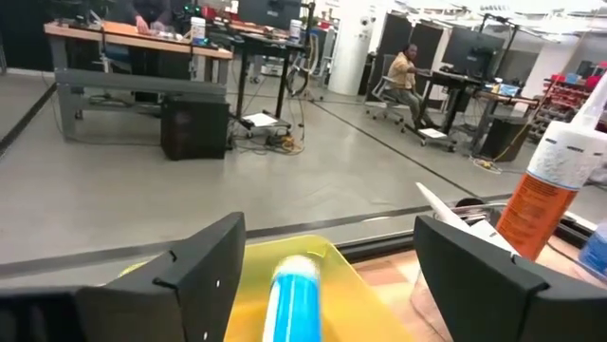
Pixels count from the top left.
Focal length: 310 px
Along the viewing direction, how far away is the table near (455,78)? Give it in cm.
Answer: It's roughly 368.9 centimeters from the lens.
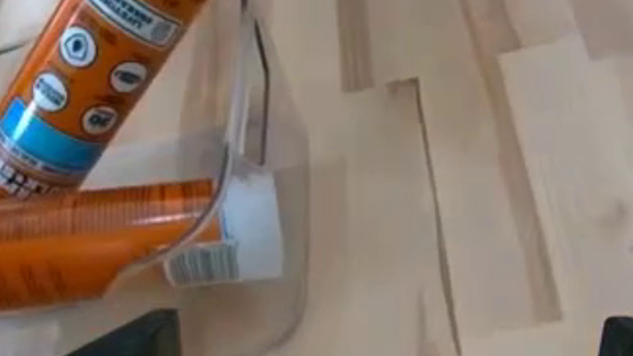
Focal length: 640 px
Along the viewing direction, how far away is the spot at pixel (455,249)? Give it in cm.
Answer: It's roughly 30.5 centimeters from the lens.
